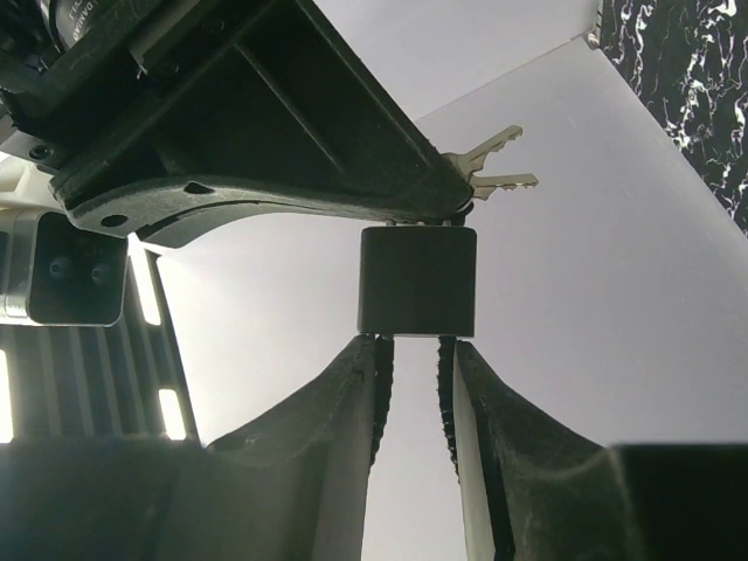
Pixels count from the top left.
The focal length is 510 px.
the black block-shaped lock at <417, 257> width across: 3.2 cm.
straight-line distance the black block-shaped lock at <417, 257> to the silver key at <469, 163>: 3.3 cm.
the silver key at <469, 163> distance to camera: 14.8 cm.
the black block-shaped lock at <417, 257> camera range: 13.9 cm.
